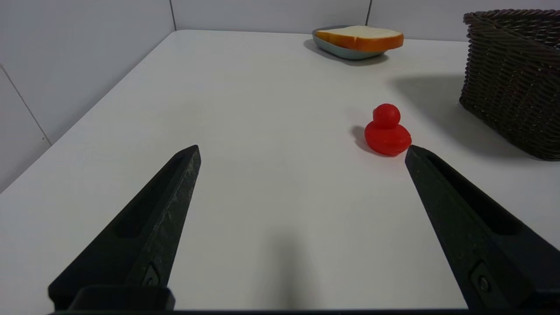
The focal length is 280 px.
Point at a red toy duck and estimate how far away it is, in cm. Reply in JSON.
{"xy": [386, 130], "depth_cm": 29.3}
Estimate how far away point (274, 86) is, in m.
0.408
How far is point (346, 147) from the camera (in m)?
0.312
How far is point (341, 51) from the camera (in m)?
0.480
